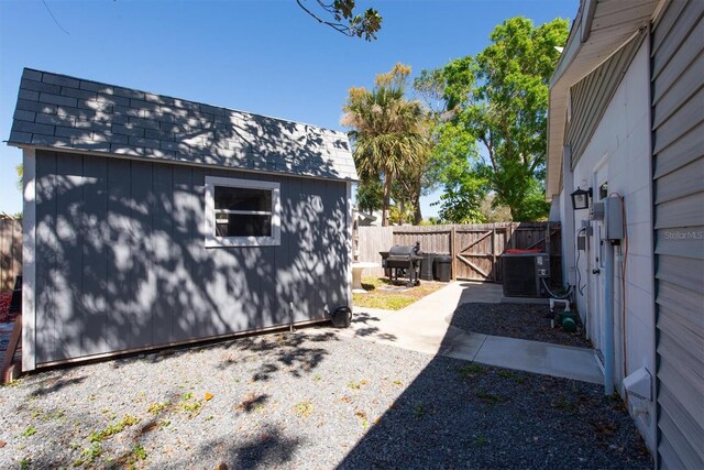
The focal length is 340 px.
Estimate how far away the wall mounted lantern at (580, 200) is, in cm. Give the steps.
Endpoints: (579, 187), (579, 210)
Actual span ≈ 29.6 cm
Span in pixels = 210 − 187 = 23 px
Distance from the camera = focal length × actual span / span in pixels = 340 × 29.6 / 23 = 437.6 cm
